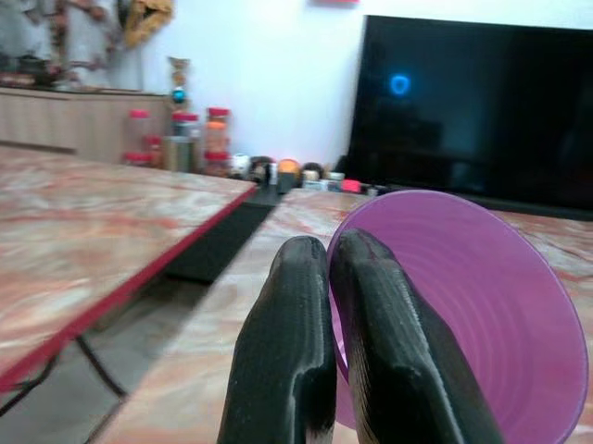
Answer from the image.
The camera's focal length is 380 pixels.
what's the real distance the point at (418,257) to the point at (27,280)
About 17.7 in.
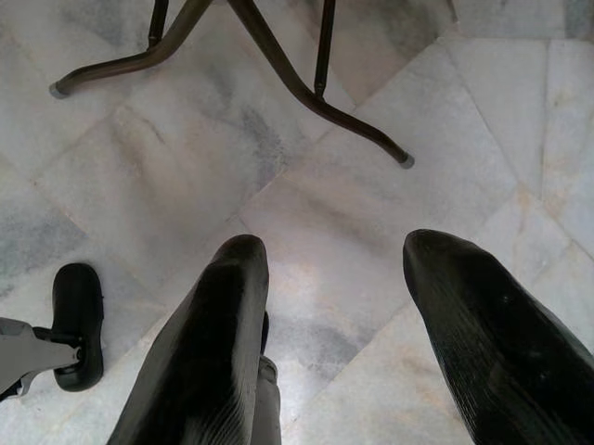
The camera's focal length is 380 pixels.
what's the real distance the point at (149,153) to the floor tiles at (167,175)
About 2.0 in.
